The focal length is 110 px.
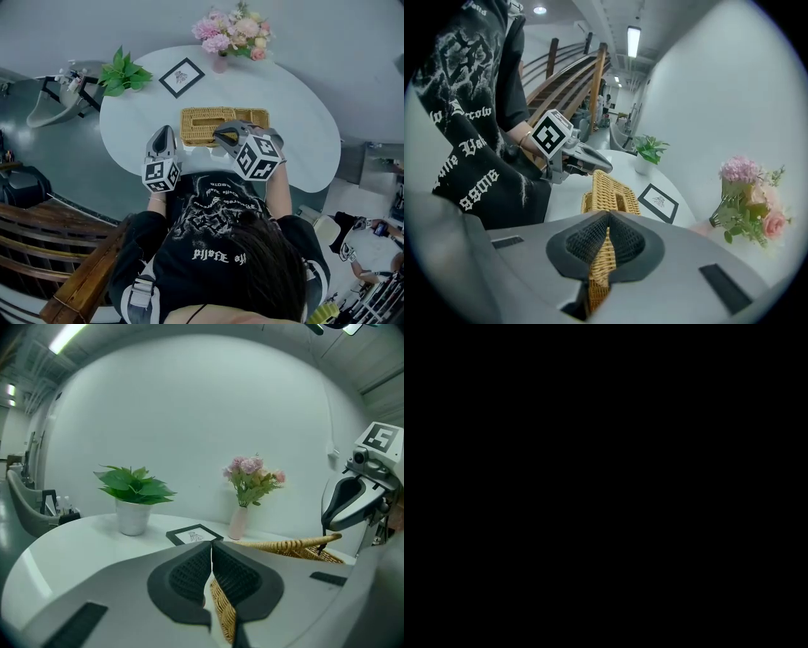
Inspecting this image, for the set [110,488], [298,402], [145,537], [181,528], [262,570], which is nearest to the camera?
[262,570]

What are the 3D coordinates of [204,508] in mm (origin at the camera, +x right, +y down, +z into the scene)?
(14, 110, 537)

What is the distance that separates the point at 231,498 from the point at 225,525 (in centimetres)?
13.6

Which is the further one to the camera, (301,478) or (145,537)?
(301,478)

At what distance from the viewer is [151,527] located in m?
0.340

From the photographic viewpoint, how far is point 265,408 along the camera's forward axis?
485mm

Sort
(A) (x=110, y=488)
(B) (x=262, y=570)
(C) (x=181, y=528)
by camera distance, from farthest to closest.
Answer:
(C) (x=181, y=528) > (A) (x=110, y=488) > (B) (x=262, y=570)

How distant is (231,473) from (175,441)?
35.1cm

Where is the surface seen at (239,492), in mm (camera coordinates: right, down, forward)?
(137, 26, 393)

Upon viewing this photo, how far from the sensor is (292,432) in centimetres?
47.3

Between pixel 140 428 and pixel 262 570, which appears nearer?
pixel 262 570

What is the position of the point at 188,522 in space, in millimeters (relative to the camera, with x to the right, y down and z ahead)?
(-58, 152, 442)

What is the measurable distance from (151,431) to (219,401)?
40.9cm

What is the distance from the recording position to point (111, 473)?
0.729 ft

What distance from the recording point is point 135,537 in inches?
10.34

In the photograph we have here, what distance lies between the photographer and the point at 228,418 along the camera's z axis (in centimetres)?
51.0

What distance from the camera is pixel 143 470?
329 millimetres

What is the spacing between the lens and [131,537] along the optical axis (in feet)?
0.842

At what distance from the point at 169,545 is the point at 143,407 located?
0.753 metres

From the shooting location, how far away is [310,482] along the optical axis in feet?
1.545

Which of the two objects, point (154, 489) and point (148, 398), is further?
point (148, 398)

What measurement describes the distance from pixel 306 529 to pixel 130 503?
87.3 centimetres

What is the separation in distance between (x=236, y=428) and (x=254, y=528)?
526mm
